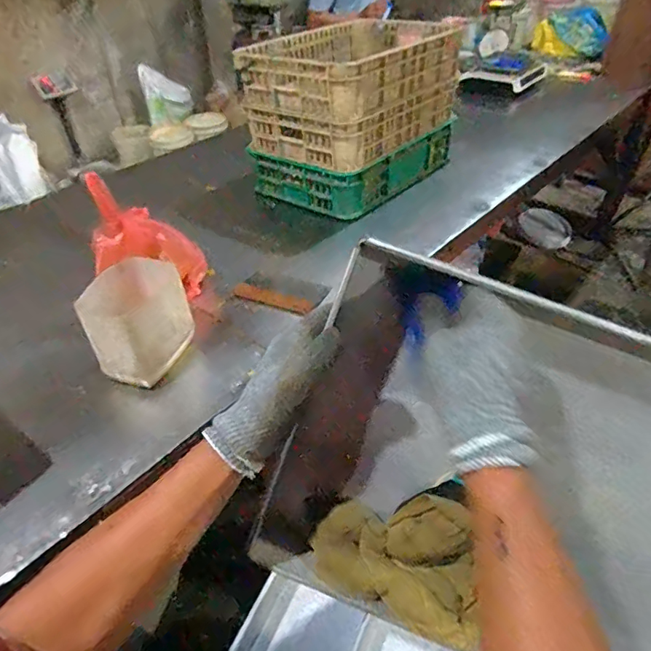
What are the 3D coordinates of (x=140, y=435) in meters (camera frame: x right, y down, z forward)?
(-0.335, 0.199, 0.897)

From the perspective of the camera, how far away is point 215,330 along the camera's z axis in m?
1.047

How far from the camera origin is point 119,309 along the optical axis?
89.3cm

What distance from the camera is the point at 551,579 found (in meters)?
0.295

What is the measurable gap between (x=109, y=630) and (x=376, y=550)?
25.2 centimetres

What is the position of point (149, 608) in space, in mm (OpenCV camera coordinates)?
(-143, 229, 400)

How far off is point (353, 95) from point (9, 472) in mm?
1074

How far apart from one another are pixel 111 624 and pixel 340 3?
280.5 cm

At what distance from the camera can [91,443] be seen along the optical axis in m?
0.866

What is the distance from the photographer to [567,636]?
0.281m

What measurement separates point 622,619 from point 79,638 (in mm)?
548

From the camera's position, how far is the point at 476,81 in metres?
2.379

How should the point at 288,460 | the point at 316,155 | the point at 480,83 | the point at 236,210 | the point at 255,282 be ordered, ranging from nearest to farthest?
the point at 288,460, the point at 255,282, the point at 316,155, the point at 236,210, the point at 480,83

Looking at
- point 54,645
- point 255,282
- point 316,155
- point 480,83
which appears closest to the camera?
point 54,645

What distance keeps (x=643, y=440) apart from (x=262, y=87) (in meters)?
1.252

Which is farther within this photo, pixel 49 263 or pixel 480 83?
pixel 480 83

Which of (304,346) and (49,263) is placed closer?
(304,346)

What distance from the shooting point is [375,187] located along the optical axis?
4.785 feet

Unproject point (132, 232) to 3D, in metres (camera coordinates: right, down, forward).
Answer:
(-0.412, -0.198, 1.053)

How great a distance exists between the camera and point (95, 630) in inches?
14.36

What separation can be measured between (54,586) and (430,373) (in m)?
0.357

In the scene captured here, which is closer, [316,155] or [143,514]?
[143,514]

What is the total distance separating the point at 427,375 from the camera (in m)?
0.484
